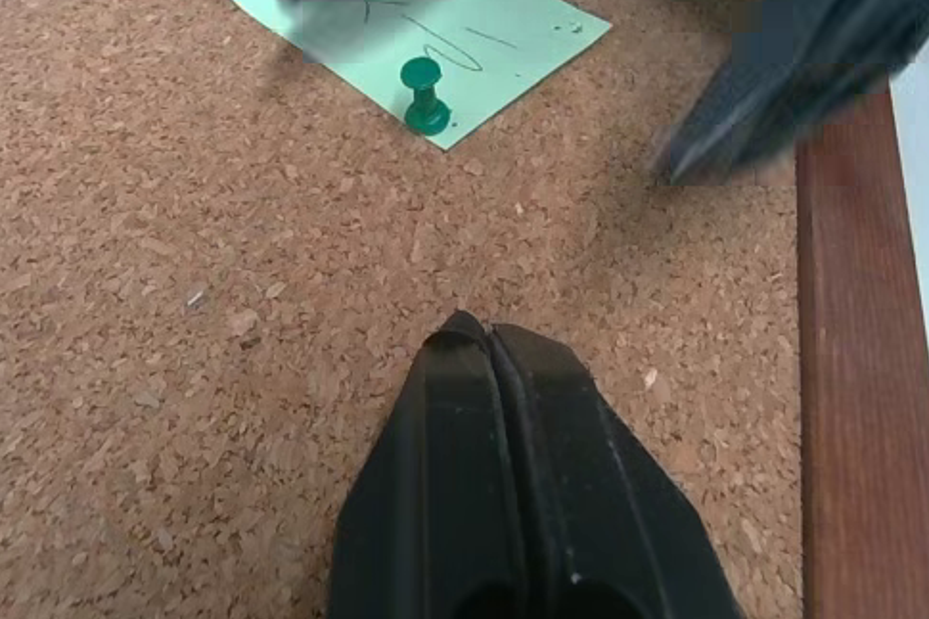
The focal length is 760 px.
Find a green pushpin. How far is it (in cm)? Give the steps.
Location: (428, 115)
Edge pixels: (421, 57), (428, 136)
Size in pixels = √((428 - 421)² + (136 - 57)²) = 79 px
True size ≈ 1.3 cm
Distance = focal length × true size / size in pixels = 760 × 1.3 / 79 = 12.5 cm
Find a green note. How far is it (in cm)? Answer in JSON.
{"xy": [498, 33], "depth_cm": 15.2}
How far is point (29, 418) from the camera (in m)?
0.096
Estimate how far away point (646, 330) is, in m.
0.111
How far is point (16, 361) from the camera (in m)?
0.100
